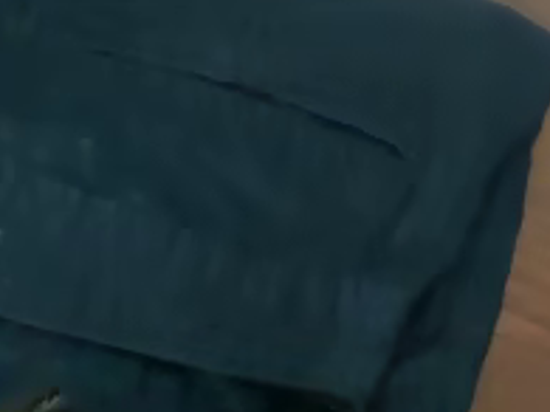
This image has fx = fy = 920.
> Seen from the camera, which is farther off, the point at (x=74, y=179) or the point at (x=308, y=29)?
The point at (x=308, y=29).
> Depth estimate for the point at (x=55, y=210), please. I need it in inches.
11.0 in.
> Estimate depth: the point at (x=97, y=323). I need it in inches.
10.3 in.
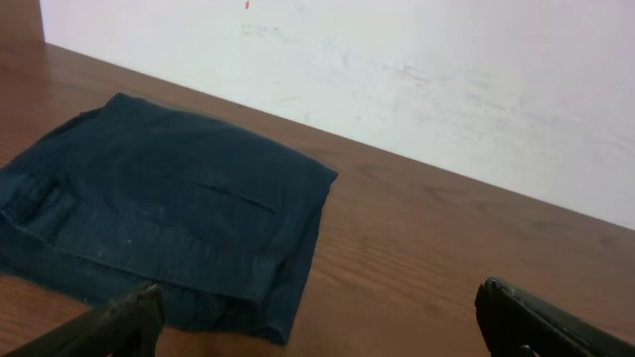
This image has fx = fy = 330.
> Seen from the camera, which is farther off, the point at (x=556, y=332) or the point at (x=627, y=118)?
The point at (x=627, y=118).
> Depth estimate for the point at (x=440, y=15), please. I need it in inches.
19.1 in.
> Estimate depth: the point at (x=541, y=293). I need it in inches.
15.3 in.
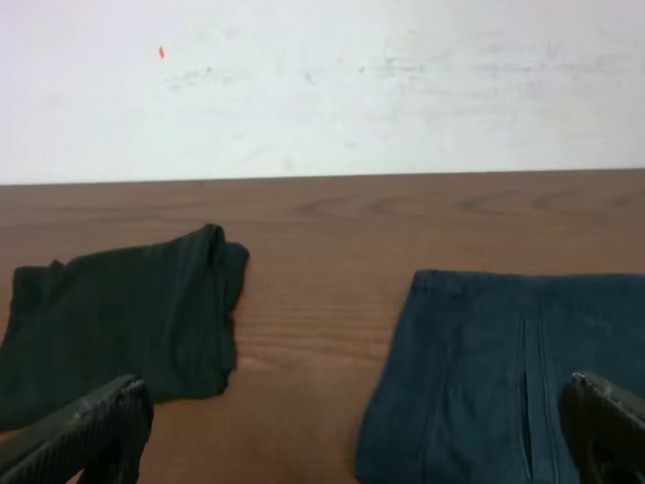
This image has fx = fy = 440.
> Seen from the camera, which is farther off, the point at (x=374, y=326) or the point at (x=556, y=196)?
The point at (x=556, y=196).
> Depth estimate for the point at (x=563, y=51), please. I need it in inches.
19.9 in.
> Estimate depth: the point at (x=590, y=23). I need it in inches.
19.3 in.
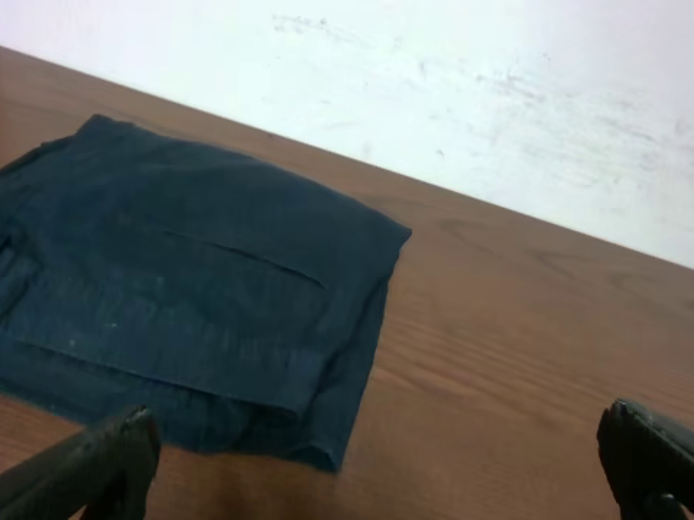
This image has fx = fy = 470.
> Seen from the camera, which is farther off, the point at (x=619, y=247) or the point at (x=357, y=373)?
The point at (x=619, y=247).
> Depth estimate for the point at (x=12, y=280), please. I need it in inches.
10.0 in.
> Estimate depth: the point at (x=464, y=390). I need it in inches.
12.6 in.
